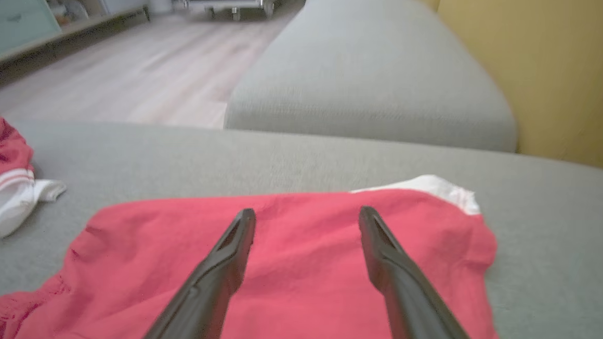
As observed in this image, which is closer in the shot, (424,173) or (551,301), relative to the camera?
(551,301)

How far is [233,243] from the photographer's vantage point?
0.09m

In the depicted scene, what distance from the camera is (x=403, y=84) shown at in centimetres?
48.1

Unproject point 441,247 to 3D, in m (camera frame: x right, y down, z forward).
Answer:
(0.096, 0.053, 0.169)

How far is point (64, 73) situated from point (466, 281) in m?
2.24

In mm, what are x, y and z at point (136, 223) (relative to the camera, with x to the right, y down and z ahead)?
(-112, 37, 171)

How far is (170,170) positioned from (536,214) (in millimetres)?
354

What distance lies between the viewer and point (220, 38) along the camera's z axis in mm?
2006

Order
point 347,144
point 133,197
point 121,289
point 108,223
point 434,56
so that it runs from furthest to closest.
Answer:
point 434,56, point 347,144, point 133,197, point 108,223, point 121,289

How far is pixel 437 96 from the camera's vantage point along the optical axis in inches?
18.02

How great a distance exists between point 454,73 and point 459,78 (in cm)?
2.3

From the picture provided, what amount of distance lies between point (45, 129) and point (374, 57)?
588 millimetres

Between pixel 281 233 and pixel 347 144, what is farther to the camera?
pixel 347 144

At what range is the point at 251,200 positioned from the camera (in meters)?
0.20

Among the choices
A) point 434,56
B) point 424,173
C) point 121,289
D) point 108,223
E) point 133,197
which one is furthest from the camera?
point 434,56

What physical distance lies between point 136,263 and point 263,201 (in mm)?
94

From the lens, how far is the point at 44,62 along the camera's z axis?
1.79 m

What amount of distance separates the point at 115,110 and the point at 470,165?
1415mm

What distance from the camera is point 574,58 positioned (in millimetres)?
376

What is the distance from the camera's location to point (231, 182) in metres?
0.25

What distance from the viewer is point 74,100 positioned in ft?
4.27

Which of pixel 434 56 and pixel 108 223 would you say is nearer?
pixel 108 223

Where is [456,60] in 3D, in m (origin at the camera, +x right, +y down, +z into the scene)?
(0.343, -0.241, 0.584)
